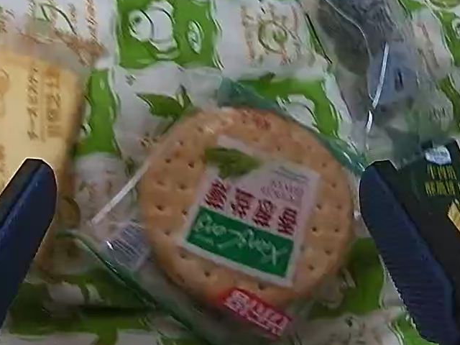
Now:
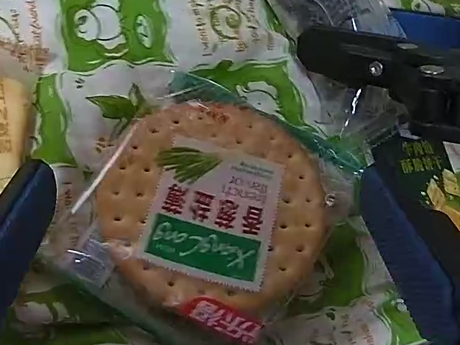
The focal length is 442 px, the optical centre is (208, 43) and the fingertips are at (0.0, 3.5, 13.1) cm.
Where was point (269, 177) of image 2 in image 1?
[305, 183]
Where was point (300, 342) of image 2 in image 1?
out of view
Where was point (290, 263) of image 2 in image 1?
[318, 264]
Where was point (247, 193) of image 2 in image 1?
[284, 196]
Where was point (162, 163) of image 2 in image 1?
[206, 160]
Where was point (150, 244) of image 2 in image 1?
[191, 234]
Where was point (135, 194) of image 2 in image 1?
[179, 186]
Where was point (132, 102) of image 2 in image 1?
[179, 102]
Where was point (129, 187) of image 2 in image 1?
[173, 179]
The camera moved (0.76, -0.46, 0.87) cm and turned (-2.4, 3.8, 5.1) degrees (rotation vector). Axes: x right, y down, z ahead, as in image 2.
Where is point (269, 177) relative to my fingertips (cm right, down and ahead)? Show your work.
In image 1: (305, 183)
Lens distortion: small
Without the rotation = (305, 183) rotated by (2.4, -3.8, -5.1) degrees = (285, 154)
Parallax in y = 154 − 177 = -23 px
Pixels from centre = 154 − 43 = 111 px
Depth = (focal length × move down − pixels from centre × move ahead) / parallax = (442 × (-0.46) − 111 × 0.87) / (-23) = (-203.32 − 96.57) / (-23) = -299.89 / (-23) = 13.0 cm
Right of the camera ≈ 1.9 cm
Down from the camera ≈ 4.1 cm
From the fingertips = (right, down, depth) − fingertips = (1.9, 4.1, 13.0) − (0.0, 3.5, 13.1) = (1.9, 0.6, -0.1) cm
Would the fingertips close on that exact spot? yes
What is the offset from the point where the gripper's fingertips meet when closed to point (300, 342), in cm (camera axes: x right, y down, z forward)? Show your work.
In image 1: out of view, so can't triangulate
Estimated depth ≈ 12.4 cm
Right of the camera ≈ 3.2 cm
Down from the camera ≈ 10.3 cm
From the fingertips = (right, down, depth) − fingertips = (3.2, 10.3, 12.4) − (0.0, 3.5, 13.1) = (3.2, 6.8, -0.7) cm
Would the fingertips close on that exact spot? no
